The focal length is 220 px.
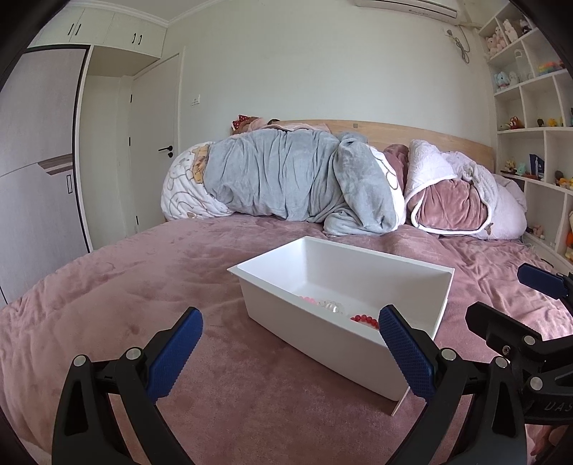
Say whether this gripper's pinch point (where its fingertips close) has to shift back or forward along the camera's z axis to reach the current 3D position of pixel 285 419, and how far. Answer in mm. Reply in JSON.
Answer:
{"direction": "forward", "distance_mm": 51}

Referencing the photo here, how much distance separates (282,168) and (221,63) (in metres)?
1.38

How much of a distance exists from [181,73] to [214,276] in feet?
6.88

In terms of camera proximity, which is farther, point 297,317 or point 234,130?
point 234,130

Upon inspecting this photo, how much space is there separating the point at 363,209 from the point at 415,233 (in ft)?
0.65

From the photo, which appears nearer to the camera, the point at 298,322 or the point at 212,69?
the point at 298,322

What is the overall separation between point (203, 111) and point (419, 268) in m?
1.91

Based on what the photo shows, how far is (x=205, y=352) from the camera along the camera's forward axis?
11.13 inches

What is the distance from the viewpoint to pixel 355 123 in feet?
3.93

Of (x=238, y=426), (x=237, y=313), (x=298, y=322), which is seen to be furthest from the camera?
(x=237, y=313)

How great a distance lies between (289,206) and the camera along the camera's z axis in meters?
0.91

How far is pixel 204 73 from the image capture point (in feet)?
4.46

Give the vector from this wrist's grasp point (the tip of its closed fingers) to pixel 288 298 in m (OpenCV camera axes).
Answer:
(0.000, 0.024, 0.113)

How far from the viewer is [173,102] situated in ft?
5.01

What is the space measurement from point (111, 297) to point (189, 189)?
64.3 centimetres

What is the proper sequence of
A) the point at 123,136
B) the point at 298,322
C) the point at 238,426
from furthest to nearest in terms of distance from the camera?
the point at 123,136
the point at 298,322
the point at 238,426

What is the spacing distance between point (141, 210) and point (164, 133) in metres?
0.94

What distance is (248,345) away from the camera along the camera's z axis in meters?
0.30

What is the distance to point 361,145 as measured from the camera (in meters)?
0.74

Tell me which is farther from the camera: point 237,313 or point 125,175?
point 125,175

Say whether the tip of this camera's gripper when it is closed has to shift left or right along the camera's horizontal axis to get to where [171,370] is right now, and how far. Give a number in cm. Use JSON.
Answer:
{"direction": "left", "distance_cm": 4.8}

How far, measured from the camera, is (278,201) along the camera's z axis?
35.70 inches

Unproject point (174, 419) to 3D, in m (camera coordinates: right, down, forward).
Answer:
(-0.130, 0.197, 0.167)

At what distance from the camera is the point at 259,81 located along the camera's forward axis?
50.68 inches

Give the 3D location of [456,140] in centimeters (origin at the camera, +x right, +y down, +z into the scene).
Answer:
(110.8, -70.1, 100.6)

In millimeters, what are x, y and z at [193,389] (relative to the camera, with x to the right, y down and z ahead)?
(-120, 180, 216)

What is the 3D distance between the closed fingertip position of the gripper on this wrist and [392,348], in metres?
0.07
